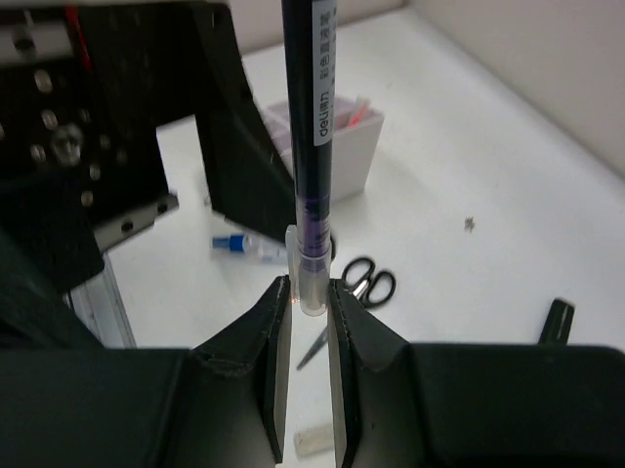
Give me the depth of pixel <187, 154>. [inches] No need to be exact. 22 in
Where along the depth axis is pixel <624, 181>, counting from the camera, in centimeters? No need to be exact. 55 cm
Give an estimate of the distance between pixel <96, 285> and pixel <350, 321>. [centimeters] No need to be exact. 44 cm
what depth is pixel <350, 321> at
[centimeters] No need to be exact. 10 cm
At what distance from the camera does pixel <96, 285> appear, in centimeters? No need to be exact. 45 cm
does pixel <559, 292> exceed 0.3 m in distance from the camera yes
